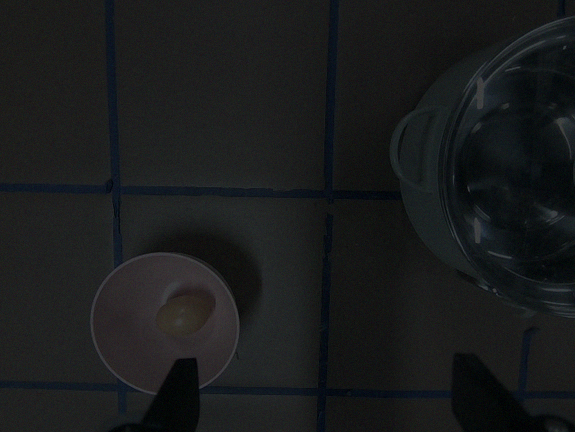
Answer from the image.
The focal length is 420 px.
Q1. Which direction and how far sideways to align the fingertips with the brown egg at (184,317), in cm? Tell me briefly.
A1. It comes to 12.7 cm left.

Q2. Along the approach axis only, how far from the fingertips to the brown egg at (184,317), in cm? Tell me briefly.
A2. Looks like 27.7 cm.

